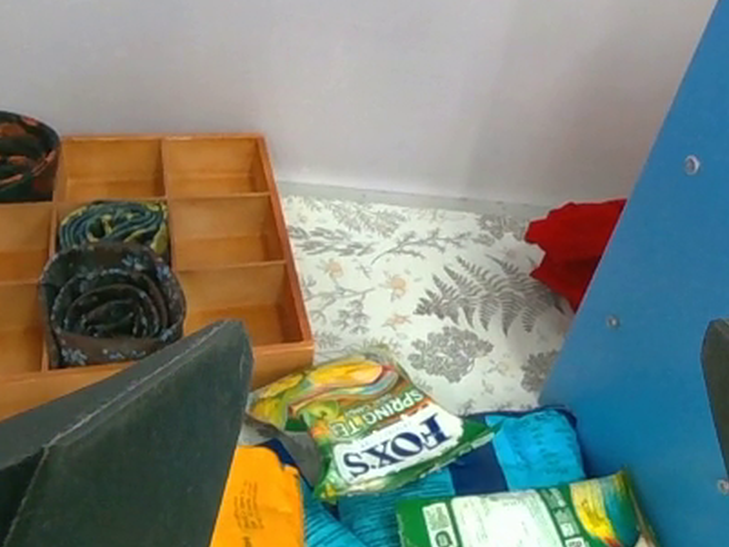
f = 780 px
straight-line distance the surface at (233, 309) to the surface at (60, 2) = 28 centimeters
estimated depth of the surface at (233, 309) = 65 centimeters
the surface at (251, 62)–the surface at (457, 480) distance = 40 centimeters
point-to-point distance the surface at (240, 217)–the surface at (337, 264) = 9 centimeters
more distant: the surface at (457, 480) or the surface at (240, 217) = The surface at (240, 217)
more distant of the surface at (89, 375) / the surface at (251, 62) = The surface at (251, 62)
